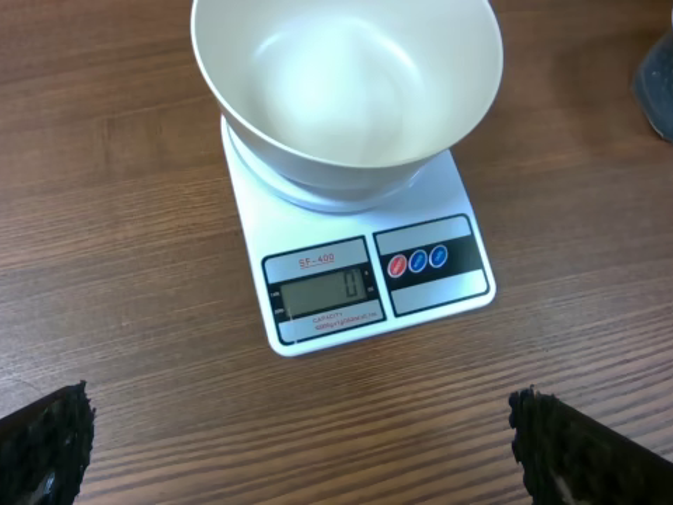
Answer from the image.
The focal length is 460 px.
How far back from the lens is the spot at (347,191)? Report lengths in inches. Round it. -> 10 inches.
dist the spot at (96,244) to the spot at (394,227)? Report lengths in inches. Round it. -> 8 inches.
Please tell me the depth of the spot at (341,320) as seen from the camera. Report lengths in inches. Round it. -> 11 inches.
What's the distance between the spot at (347,191) and the spot at (191,448)? Report lengths in inches. Round it. -> 7 inches.
How far are the spot at (483,319) and the spot at (341,320) from each other? Report lengths in inches. Round it. -> 4 inches.
How far does the spot at (96,244) lie from the point of view of this shot? Report lengths in inches. Round it. -> 11 inches.
What's the range from the camera to the spot at (243,285)? Report lengths in inches. Round it. -> 12 inches.
